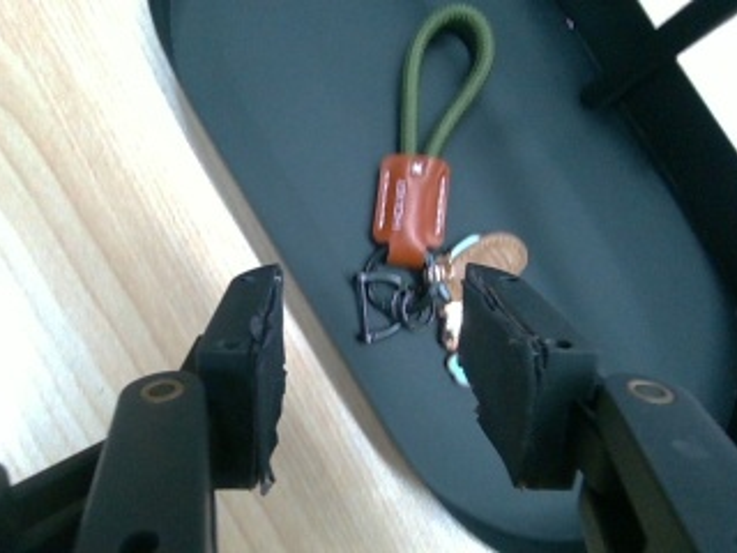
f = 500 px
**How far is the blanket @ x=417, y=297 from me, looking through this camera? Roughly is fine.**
I'd need a view that shows the blanket, and this one doesn't.

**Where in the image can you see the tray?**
x=652, y=263

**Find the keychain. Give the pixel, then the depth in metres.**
x=418, y=220, 0.19m

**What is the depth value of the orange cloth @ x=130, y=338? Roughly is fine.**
I'd need a view that shows the orange cloth, and this one doesn't.

